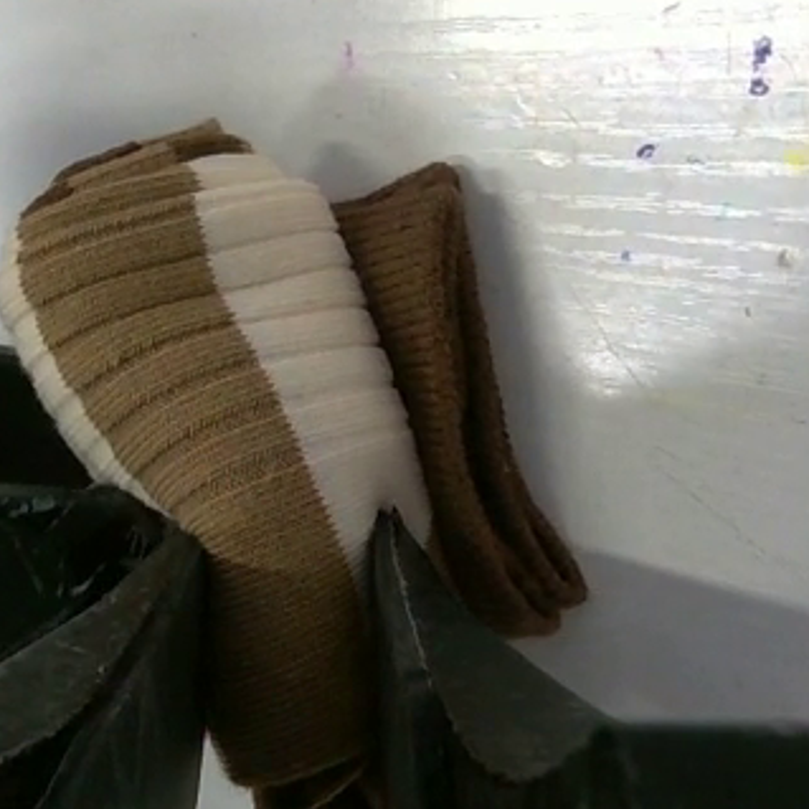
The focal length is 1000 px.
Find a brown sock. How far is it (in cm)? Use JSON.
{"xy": [511, 569], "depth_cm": 14.0}
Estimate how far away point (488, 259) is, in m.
0.14
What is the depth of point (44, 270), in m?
0.13
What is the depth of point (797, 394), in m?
0.12
